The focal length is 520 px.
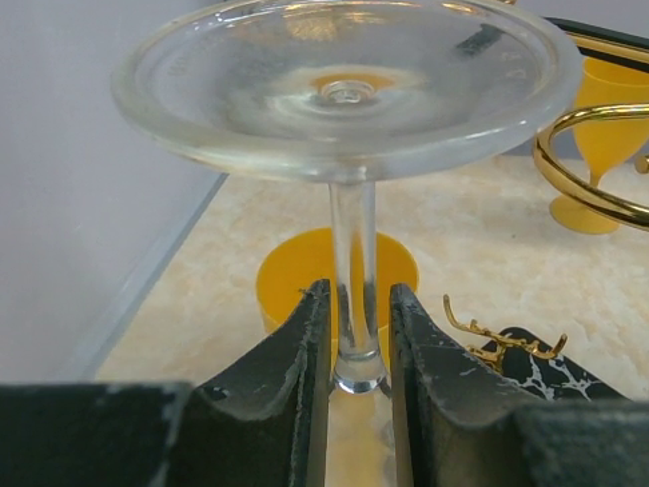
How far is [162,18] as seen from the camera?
1.754 ft

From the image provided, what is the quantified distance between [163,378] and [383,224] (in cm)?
26.7

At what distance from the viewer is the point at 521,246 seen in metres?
0.523

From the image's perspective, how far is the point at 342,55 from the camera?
0.151 m

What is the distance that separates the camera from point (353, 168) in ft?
0.312

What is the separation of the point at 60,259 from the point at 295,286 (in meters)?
0.242

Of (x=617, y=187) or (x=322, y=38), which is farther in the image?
(x=617, y=187)

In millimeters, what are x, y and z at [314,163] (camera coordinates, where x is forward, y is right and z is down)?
(95, -2, -15)

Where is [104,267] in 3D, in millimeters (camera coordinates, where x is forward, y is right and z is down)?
(484, -198, 21)

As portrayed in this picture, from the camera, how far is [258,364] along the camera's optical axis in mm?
91

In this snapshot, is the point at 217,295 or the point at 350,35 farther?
the point at 217,295

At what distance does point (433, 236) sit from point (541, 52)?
418 millimetres

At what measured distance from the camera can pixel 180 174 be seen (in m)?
0.596

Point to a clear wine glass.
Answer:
(347, 76)

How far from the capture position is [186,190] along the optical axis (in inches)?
24.08

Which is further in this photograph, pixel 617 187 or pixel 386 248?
pixel 617 187

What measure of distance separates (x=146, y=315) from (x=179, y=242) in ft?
0.356

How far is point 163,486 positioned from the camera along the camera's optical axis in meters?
0.040
